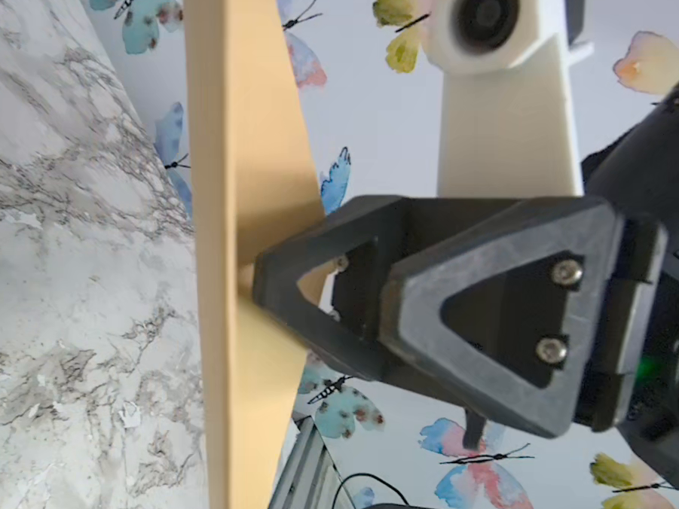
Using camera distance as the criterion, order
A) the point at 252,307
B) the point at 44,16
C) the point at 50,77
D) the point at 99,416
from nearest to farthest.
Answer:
the point at 252,307 → the point at 99,416 → the point at 50,77 → the point at 44,16

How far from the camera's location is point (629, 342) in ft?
0.53

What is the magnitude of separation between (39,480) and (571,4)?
301mm

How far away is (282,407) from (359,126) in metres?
0.55

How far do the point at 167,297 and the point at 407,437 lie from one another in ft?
1.28

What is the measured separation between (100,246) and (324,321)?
1.063 feet

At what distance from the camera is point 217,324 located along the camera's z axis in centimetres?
7.1

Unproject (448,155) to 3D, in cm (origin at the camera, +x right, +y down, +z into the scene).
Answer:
(3.4, -3.0, 19.3)

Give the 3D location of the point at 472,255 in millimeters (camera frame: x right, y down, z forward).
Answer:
(31, 1, 137)

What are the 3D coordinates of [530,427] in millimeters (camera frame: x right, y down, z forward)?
(49, 44, 148)

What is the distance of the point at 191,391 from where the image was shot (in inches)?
17.48

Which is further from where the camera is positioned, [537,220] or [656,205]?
[656,205]

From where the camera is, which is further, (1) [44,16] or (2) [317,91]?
(2) [317,91]

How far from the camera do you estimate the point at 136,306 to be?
0.42 metres

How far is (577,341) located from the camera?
0.15 m

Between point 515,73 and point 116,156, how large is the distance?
0.44 meters

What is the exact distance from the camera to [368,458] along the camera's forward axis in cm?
71.1

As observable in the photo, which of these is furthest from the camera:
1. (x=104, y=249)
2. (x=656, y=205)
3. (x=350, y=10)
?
(x=350, y=10)

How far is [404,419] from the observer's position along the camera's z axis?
2.280 feet

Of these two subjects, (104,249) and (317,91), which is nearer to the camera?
(104,249)

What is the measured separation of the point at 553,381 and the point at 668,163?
0.12 metres

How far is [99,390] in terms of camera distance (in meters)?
0.33

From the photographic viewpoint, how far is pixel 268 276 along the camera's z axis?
13.1cm
